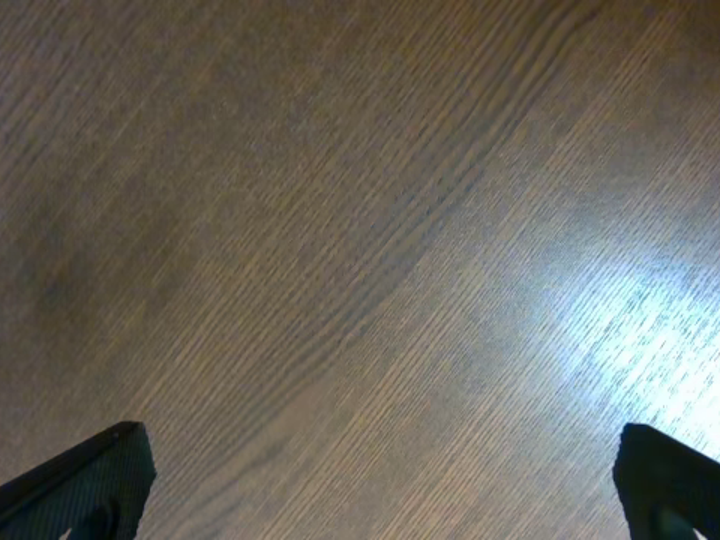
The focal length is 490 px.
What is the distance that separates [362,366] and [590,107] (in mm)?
174

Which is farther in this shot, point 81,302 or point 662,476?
point 81,302

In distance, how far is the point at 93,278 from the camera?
9.19 inches

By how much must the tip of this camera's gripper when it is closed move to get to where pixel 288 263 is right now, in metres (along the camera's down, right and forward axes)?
(-0.038, -0.038, 0.143)

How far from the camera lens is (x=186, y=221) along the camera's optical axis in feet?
0.769

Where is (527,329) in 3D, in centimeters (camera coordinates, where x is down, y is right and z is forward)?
(3.0, 8.5, 24.5)

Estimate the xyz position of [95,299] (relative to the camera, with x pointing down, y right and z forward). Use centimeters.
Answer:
(1.4, -12.5, 23.4)

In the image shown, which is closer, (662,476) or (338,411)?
(662,476)

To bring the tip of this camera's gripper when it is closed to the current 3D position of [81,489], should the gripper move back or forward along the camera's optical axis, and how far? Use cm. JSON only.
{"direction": "back", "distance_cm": 1.9}

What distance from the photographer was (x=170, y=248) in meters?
0.235

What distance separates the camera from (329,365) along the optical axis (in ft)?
0.791

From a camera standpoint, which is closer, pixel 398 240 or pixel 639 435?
pixel 639 435

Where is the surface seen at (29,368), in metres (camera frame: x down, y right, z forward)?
(0.046, -0.156, 0.234)

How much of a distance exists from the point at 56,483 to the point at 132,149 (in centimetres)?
19.3

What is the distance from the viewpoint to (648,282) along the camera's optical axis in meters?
0.247

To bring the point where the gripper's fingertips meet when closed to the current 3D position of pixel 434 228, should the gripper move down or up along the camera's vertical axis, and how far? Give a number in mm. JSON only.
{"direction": "up", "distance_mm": 55}

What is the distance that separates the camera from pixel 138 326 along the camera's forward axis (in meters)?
0.236

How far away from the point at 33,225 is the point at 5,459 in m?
0.112

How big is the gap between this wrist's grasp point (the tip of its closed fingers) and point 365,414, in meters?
0.153

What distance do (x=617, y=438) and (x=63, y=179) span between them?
30.4 centimetres

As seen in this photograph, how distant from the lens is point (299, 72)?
233 mm

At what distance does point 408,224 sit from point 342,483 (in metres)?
0.134

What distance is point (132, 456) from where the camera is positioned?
0.298 feet

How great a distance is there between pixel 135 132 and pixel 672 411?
12.07 inches

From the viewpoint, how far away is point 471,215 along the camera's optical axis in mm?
240
